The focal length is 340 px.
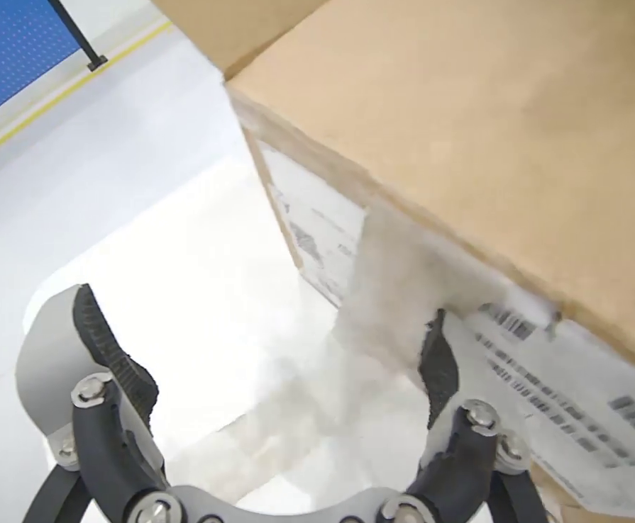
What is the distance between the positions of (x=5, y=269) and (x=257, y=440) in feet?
5.828

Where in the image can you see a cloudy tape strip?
(384, 283)

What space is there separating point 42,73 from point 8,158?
0.641 m

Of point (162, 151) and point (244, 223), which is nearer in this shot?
point (244, 223)

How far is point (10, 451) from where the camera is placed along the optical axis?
0.904 m

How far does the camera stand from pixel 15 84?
1967 millimetres

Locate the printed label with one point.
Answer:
(582, 369)

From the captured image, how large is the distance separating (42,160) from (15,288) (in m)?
0.853

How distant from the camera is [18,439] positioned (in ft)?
3.028

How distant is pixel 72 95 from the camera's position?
6.759 ft

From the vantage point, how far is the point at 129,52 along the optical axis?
2.185m

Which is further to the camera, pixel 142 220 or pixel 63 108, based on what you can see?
pixel 63 108

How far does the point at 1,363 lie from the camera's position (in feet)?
3.571

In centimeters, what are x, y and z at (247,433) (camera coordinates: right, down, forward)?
(-4.7, 11.7, 21.7)

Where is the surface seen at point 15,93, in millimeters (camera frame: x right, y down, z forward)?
(-1931, -1098, 1989)

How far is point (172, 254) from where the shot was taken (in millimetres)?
319

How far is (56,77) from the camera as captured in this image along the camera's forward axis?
2.127 meters

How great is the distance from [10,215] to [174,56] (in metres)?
1.284
